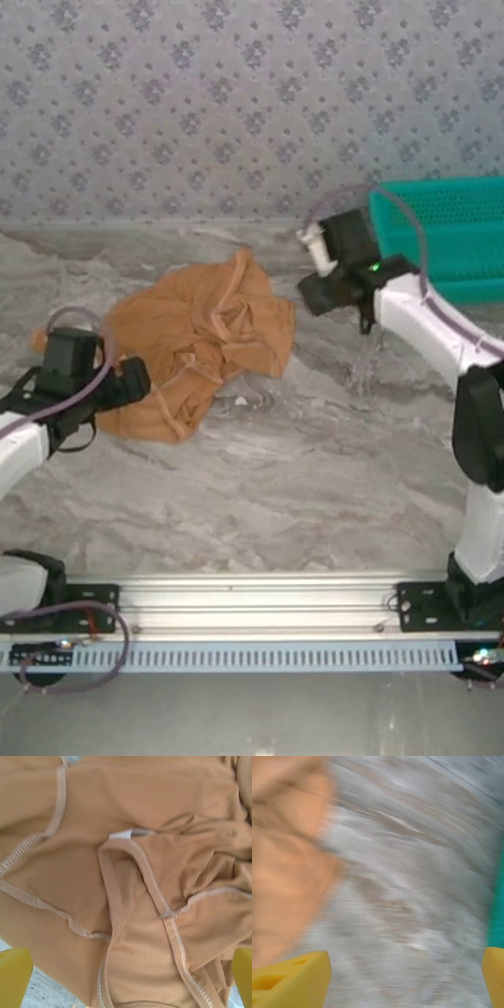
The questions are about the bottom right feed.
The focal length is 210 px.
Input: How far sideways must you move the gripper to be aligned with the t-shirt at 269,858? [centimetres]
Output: 14.1 cm left.
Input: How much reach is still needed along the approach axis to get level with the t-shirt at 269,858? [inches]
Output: About 5.4 in.
